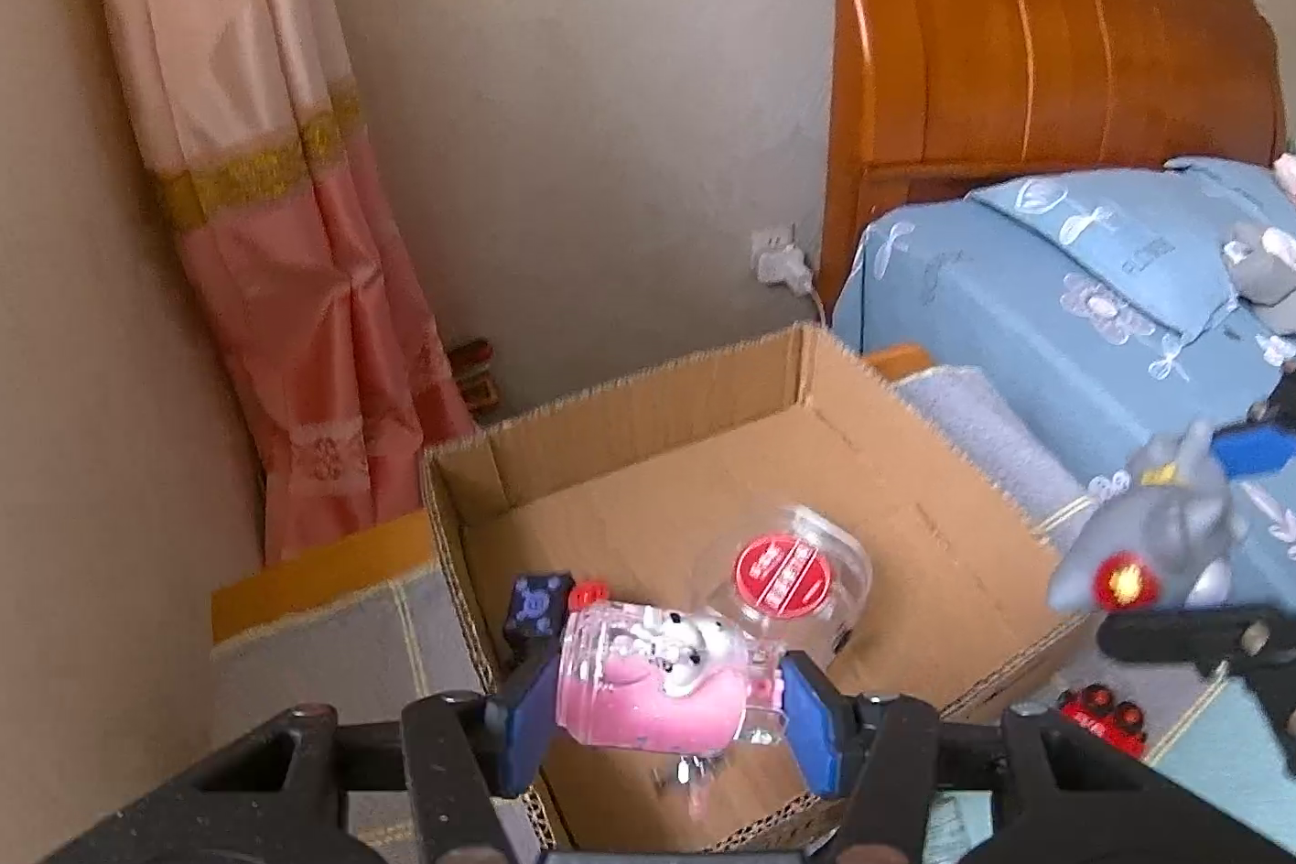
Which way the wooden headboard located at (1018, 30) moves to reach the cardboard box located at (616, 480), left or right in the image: left.
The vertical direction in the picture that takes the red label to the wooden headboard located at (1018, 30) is up.
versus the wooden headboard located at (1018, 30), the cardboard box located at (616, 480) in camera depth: closer
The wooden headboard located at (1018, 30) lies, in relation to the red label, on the right side of it in the image.
